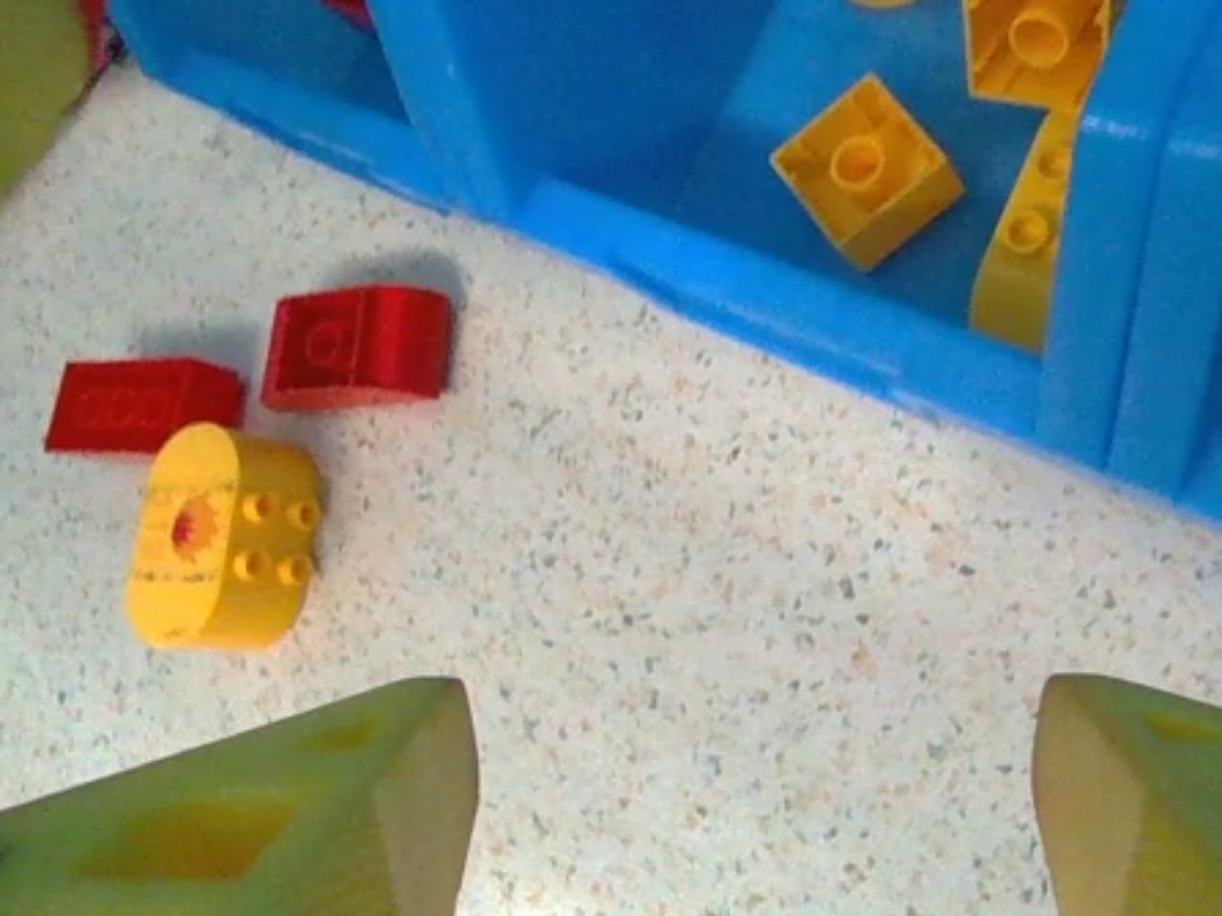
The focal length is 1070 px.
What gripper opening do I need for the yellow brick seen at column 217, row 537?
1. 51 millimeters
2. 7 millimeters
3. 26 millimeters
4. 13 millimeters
1. 51 millimeters
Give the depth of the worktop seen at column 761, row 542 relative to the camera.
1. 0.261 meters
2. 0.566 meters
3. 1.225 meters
1. 0.261 meters
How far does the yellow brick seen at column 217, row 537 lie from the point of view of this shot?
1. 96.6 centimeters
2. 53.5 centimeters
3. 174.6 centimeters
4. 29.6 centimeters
4. 29.6 centimeters
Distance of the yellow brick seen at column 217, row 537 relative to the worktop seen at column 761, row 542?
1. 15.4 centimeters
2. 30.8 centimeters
1. 15.4 centimeters
